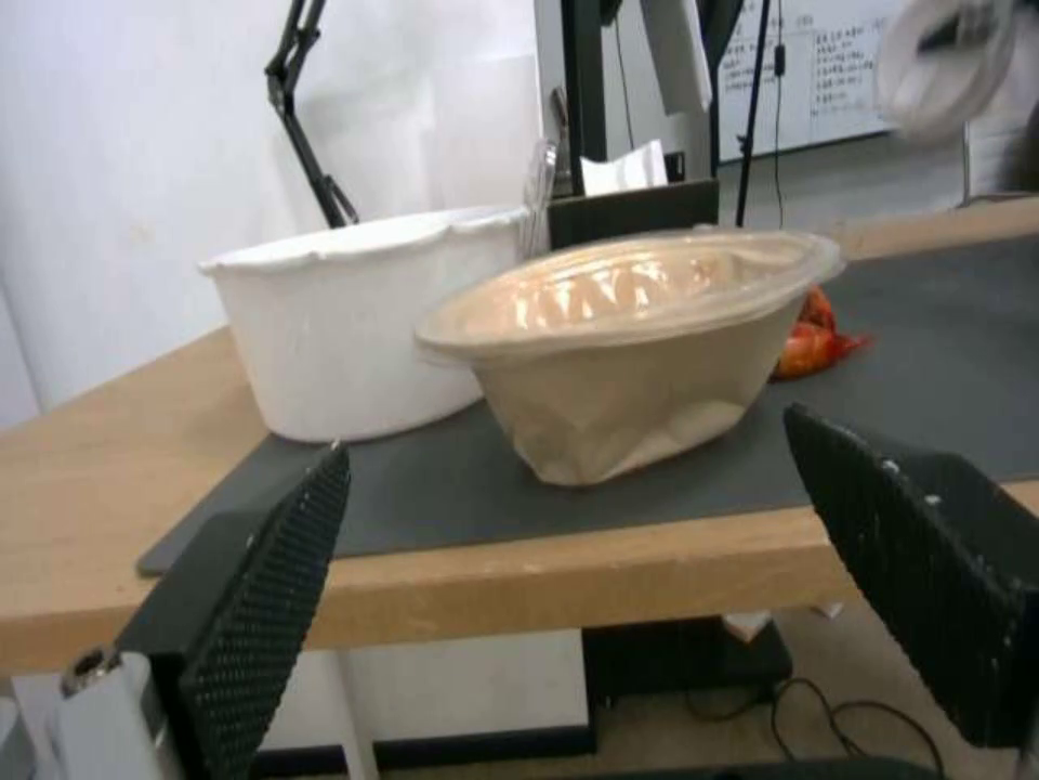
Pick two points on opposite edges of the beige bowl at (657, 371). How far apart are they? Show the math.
Physical size ≈ 11.6 cm
Opposite edges: (609, 240), (686, 451)
Size in pixels = √((686 − 609)² + (451 − 240)²) = 225 px
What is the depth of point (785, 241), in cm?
28.7
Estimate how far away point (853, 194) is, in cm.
257.9
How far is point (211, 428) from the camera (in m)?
0.392
